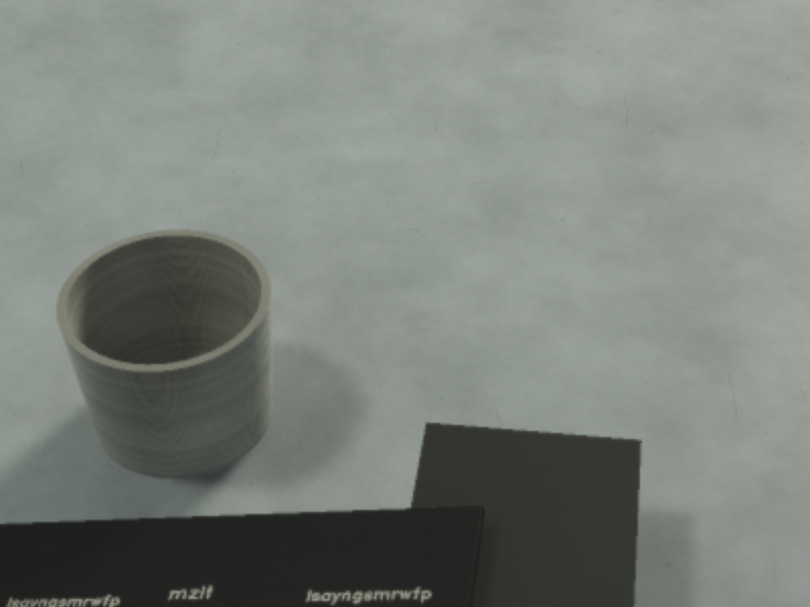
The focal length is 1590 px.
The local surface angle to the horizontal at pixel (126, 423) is 86 degrees.
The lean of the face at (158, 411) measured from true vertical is 4 degrees.
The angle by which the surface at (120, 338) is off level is 86 degrees.
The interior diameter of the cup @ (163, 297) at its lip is 2.9 inches.
